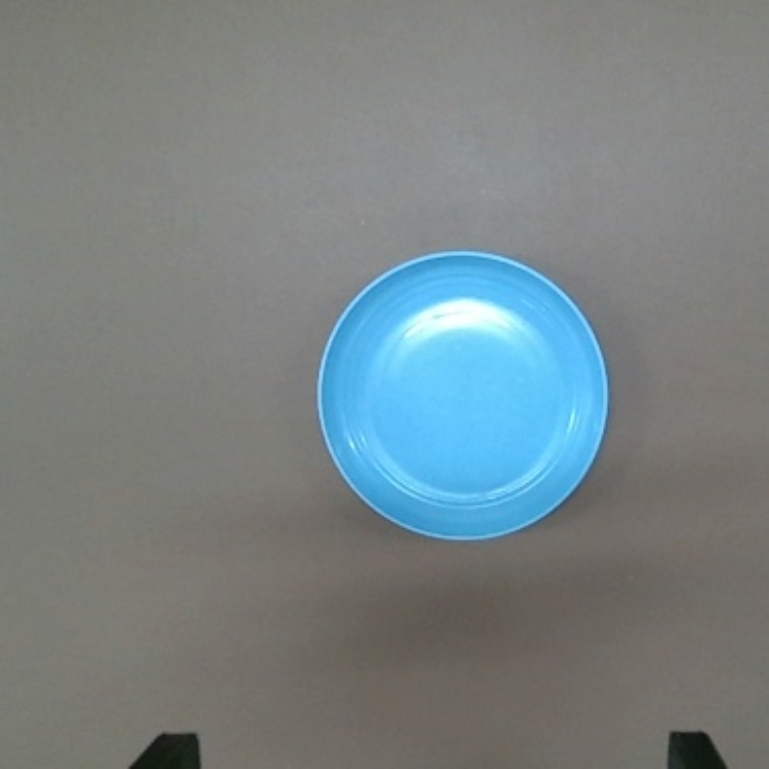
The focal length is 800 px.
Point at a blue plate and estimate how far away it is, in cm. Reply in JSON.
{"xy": [465, 379], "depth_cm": 55.9}
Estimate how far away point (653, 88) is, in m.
0.529
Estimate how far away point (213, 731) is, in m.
0.607
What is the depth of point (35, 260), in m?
0.546
